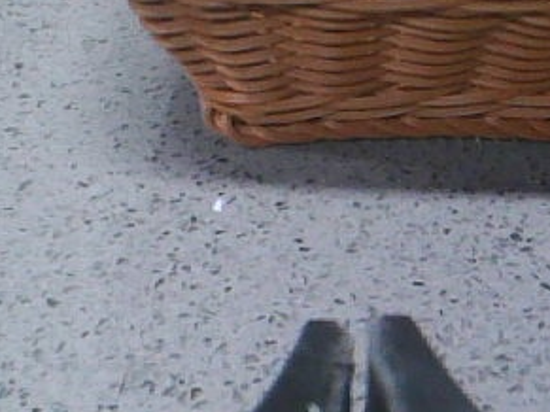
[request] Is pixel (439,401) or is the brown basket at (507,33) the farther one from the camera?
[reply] brown basket at (507,33)
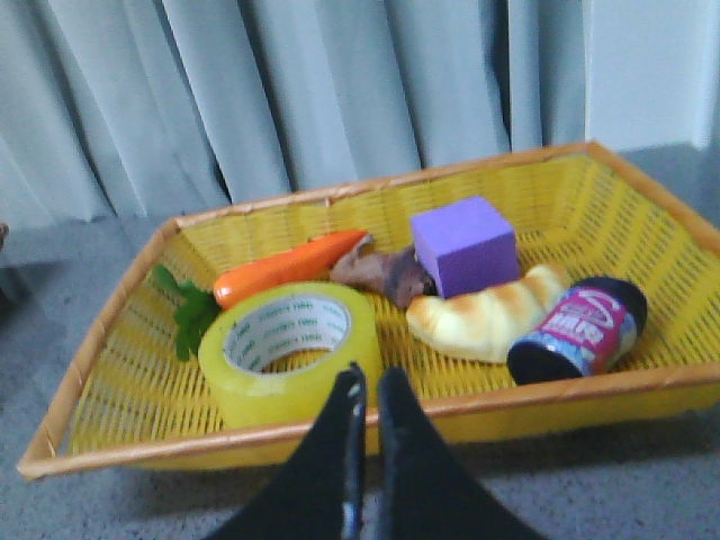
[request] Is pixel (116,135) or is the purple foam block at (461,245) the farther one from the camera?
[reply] pixel (116,135)
